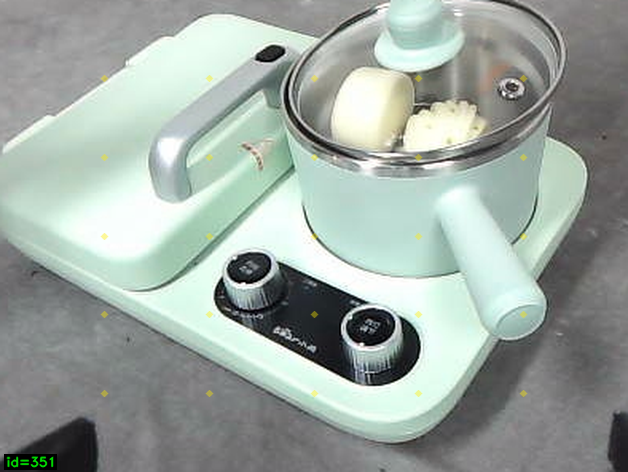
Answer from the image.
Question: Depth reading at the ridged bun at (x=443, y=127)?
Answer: 418 mm

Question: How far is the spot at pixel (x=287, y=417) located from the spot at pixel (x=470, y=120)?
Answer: 207 mm

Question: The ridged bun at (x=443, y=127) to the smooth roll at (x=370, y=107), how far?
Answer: 49 mm

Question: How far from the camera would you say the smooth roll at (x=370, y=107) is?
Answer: 439 mm

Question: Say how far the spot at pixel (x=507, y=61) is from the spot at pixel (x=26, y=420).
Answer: 363 mm

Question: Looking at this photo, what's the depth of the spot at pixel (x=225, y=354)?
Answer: 415 mm

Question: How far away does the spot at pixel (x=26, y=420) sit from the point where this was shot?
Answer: 459 mm

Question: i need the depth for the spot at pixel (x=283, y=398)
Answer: 440 mm

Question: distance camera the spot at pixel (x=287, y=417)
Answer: 431 mm

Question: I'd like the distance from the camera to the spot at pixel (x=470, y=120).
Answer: 413 mm

